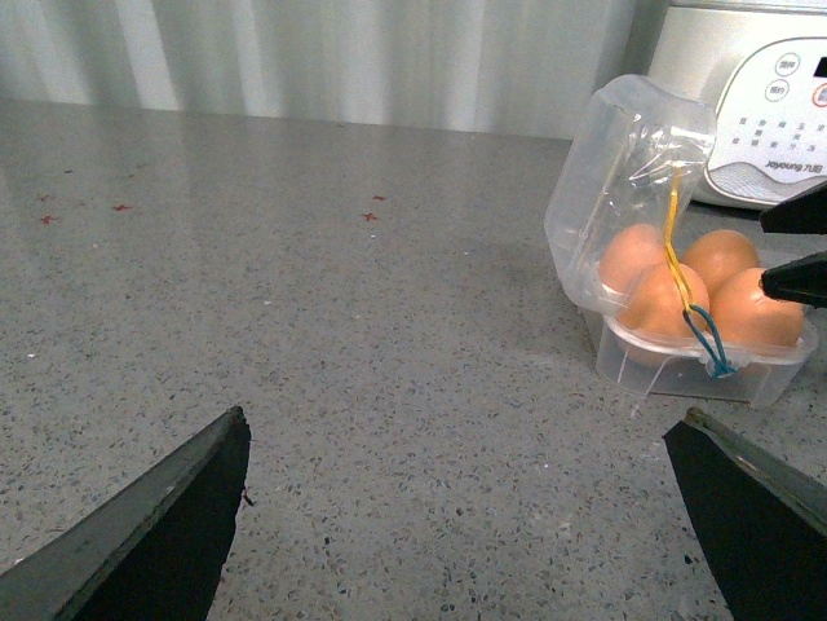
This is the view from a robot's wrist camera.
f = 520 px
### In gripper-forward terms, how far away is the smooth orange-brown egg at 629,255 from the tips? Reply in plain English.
The smooth orange-brown egg at 629,255 is 5.3 inches ahead.

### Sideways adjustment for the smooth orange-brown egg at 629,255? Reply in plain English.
Estimate: 3.5 inches to the right.

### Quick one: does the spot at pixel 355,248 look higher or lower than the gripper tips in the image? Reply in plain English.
In the image, the spot at pixel 355,248 appears higher than the gripper tips.

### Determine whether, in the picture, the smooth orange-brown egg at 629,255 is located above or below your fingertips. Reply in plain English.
In the picture, the smooth orange-brown egg at 629,255 is above the fingertips.

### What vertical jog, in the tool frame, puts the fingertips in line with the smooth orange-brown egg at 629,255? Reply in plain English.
Move the gripper 0.8 inches down.

